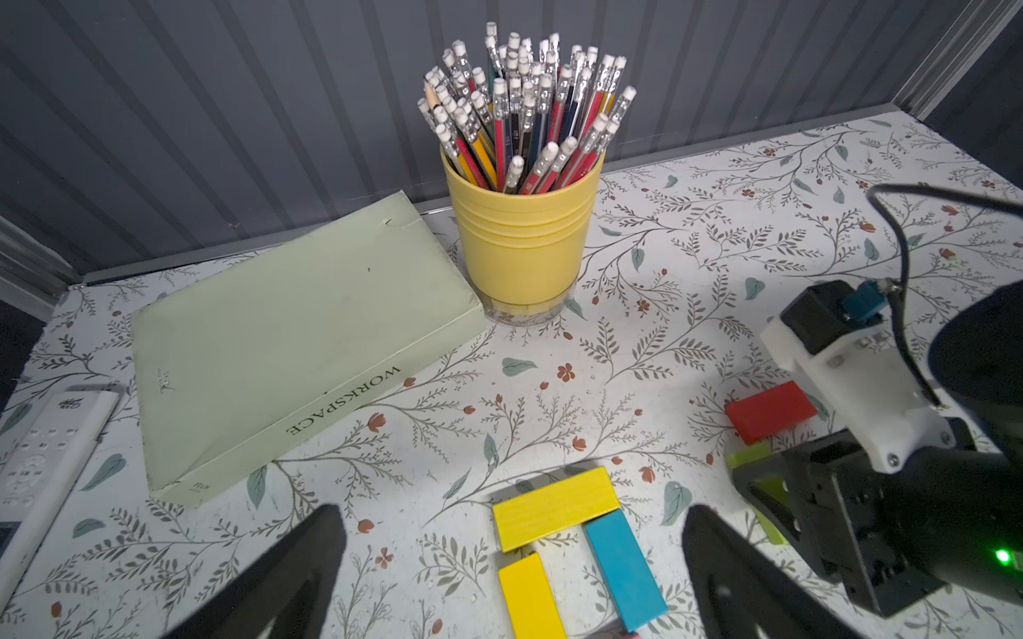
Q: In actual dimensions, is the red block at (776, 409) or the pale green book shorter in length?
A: red block
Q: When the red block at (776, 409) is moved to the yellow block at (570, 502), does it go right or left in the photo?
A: left
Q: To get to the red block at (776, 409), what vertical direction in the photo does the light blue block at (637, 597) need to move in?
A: up
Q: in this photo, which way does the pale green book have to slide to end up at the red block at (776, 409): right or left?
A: right
